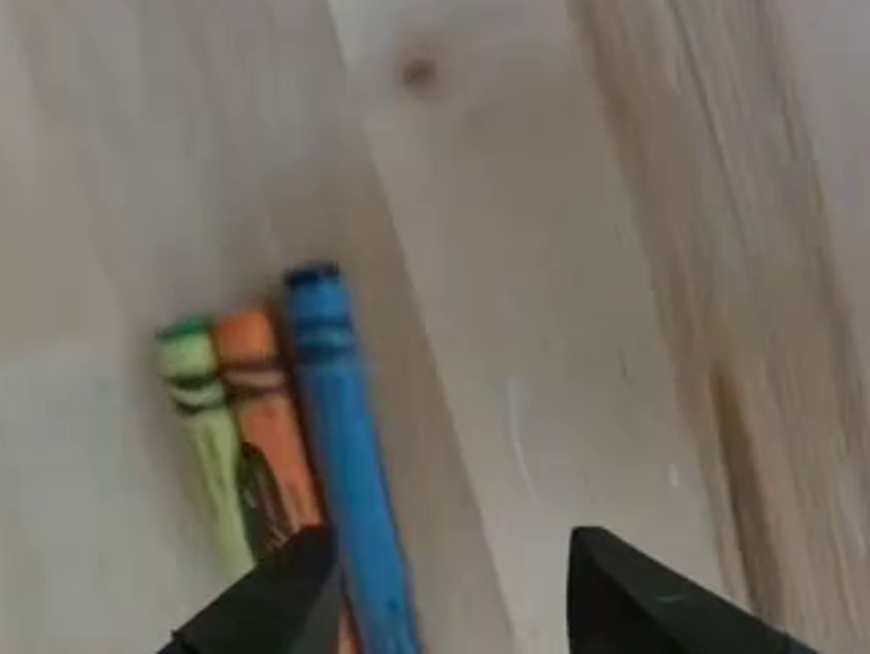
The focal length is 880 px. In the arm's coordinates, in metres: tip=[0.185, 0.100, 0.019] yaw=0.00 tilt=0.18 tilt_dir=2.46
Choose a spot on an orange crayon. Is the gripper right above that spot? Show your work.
Orange crayon: at (280, 497)
Spot straight below the gripper: (478, 504)
Gap right in the image ≈ -0.029 m
Gap up in the image ≈ 0.003 m
Image right, in the arm's axes = (cos(yaw), sin(yaw)) = (cos(0.00), sin(0.00)) = (1.000, 0.000)
Image up, in the arm's axes = (-sin(yaw), cos(yaw)) = (0.000, 1.000)
Move = gap right · image right + gap up · image up = -0.029 · (1.000, 0.000) + 0.003 · (0.000, 1.000) = (-0.029, 0.003) m
New position = tip + move = (0.185, 0.100) + (-0.029, 0.003) = (0.156, 0.103) m
Distance to move = √((-0.029)² + 0.003²) = 0.029 m
Lined up (within 0.02 m)? 0.029 ≥ 0.02, so no
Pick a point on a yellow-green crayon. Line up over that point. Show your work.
Yellow-green crayon: at (185, 340)
Spot straight below the gripper: (478, 504)
Gap right in the image ≈ -0.042 m
Gap up in the image ≈ 0.026 m
Image right, in the arm's axes = (cos(yaw), sin(yaw)) = (cos(0.00), sin(0.00)) = (1.000, 0.000)
Image up, in the arm's axes = (-sin(yaw), cos(yaw)) = (0.000, 1.000)
Move = gap right · image right + gap up · image up = -0.042 · (1.000, 0.000) + 0.026 · (0.000, 1.000) = (-0.042, 0.026) m
New position = tip + move = (0.185, 0.100) + (-0.042, 0.026) = (0.143, 0.126) m
Distance to move = √((-0.042)² + 0.026²) = 0.049 m
Lined up already (within 0.02 m)? 0.049 ≥ 0.02, so no
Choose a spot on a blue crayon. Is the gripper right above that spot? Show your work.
Blue crayon: at (318, 299)
Spot straight below the gripper: (478, 504)
Gap right in the image ≈ -0.023 m
Gap up in the image ≈ 0.032 m
Image right, in the arm's axes = (cos(yaw), sin(yaw)) = (cos(0.00), sin(0.00)) = (1.000, 0.000)
Image up, in the arm's axes = (-sin(yaw), cos(yaw)) = (0.000, 1.000)
Move = gap right · image right + gap up · image up = -0.023 · (1.000, 0.000) + 0.032 · (0.000, 1.000) = (-0.023, 0.032) m
New position = tip + move = (0.185, 0.100) + (-0.023, 0.032) = (0.162, 0.132) m
Distance to move = √((-0.023)² + 0.032²) = 0.039 m
Lined up (within 0.02 m)? 0.039 ≥ 0.02, so no
